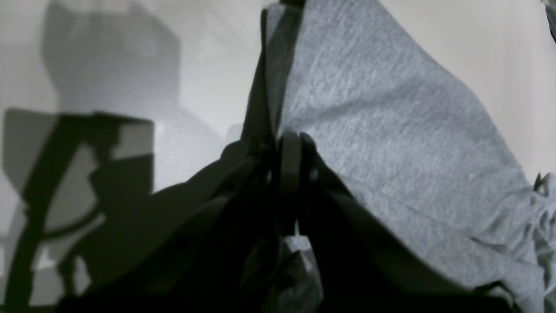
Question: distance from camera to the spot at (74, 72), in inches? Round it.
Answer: Roughly 4 inches.

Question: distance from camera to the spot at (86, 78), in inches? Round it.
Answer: Roughly 4 inches.

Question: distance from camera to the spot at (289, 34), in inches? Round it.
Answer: Roughly 5 inches.

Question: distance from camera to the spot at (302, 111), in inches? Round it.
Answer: Roughly 5 inches.

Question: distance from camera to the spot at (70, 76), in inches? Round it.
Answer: Roughly 4 inches.

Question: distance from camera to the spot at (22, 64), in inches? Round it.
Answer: Roughly 3 inches.

